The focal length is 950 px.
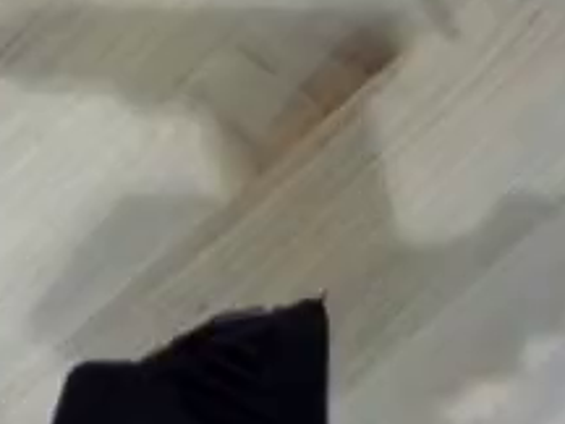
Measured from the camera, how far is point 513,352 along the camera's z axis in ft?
1.29

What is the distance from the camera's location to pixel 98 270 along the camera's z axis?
1.240 feet

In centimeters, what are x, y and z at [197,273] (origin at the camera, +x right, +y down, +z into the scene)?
(-3.4, 2.5, 38.1)

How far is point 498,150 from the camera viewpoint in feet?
1.27

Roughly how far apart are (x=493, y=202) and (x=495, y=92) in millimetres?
45

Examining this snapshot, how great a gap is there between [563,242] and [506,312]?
3.8 cm

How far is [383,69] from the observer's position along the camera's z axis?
380 millimetres

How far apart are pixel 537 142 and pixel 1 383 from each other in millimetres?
236

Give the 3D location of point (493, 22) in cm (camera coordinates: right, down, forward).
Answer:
(8.5, -7.6, 38.2)

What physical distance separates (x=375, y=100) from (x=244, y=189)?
63 mm

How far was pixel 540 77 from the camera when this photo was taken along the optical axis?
38.5 centimetres

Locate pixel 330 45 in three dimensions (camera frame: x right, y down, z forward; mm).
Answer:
(19, -65, 378)

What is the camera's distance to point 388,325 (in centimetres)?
38.9

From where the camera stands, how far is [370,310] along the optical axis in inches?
15.27

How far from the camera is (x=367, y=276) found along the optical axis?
0.39 metres

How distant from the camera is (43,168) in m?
0.37

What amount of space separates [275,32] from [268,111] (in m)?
0.03

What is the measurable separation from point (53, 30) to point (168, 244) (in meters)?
0.09
